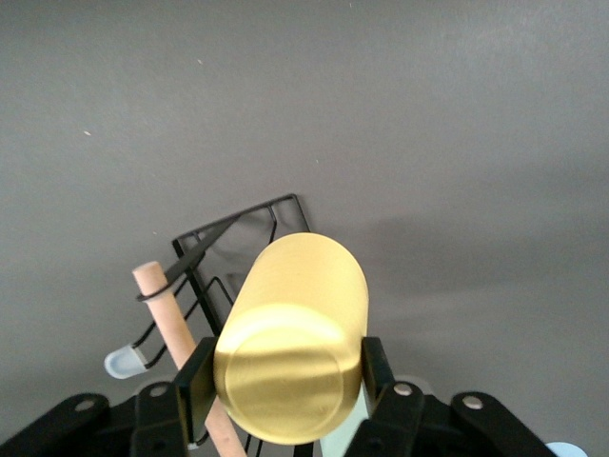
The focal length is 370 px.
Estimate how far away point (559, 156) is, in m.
0.333
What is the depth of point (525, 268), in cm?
36.1
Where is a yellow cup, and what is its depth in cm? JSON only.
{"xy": [286, 361], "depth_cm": 12.9}
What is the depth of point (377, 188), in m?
0.348
